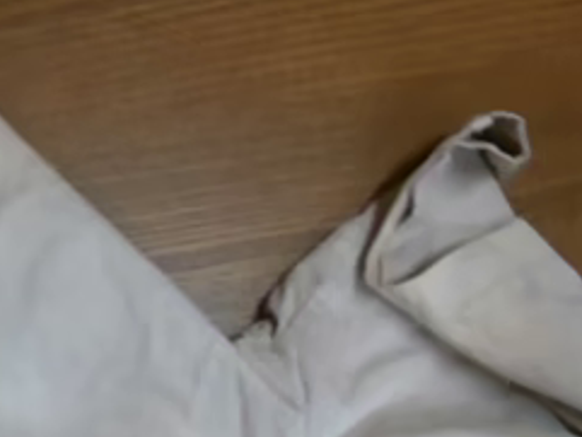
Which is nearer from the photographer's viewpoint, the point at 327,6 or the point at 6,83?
the point at 6,83

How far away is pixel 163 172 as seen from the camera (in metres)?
0.42

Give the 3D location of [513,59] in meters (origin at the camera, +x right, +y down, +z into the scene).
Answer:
(0.137, -0.099, 0.522)

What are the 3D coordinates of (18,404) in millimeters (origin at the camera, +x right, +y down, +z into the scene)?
(-126, 85, 344)

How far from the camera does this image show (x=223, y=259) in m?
0.42

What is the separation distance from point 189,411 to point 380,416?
0.10 m

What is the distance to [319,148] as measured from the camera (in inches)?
18.01

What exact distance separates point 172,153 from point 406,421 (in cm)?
19.0

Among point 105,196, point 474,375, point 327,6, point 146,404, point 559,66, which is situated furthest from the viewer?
point 559,66

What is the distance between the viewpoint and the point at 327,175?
0.45 meters

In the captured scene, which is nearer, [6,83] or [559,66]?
[6,83]

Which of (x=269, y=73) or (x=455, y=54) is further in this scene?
(x=455, y=54)

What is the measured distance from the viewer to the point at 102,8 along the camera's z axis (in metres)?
0.44

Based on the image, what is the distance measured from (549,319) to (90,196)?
0.25 metres

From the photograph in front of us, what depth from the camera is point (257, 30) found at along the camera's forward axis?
18.38 inches

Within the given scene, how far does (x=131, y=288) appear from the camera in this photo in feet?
1.20

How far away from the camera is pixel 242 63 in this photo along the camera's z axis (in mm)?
456

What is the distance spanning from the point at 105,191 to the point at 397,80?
191 mm

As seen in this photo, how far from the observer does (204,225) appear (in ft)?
1.38

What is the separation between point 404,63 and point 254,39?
0.09m

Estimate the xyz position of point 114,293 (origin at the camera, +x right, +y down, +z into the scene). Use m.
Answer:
(-0.084, 0.035, 0.363)

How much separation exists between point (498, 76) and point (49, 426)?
0.34 metres

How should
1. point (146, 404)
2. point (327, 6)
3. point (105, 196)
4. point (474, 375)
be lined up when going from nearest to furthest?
point (146, 404)
point (105, 196)
point (474, 375)
point (327, 6)
